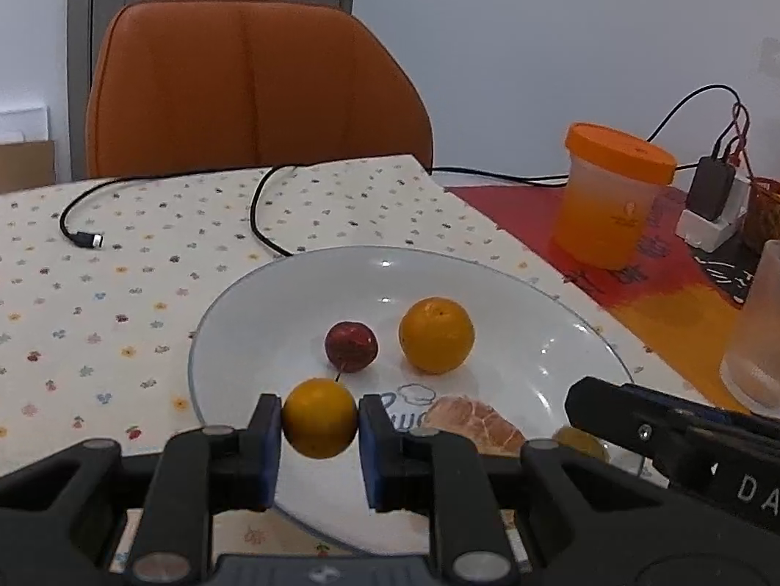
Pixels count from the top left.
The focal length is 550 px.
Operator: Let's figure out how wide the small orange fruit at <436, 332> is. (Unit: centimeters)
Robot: 3.8 centimetres.
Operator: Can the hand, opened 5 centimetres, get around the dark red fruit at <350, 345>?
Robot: Yep.
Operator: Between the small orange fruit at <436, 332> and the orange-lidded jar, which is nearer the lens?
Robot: The small orange fruit.
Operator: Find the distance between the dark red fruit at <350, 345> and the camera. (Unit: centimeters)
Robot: 26.5 centimetres.
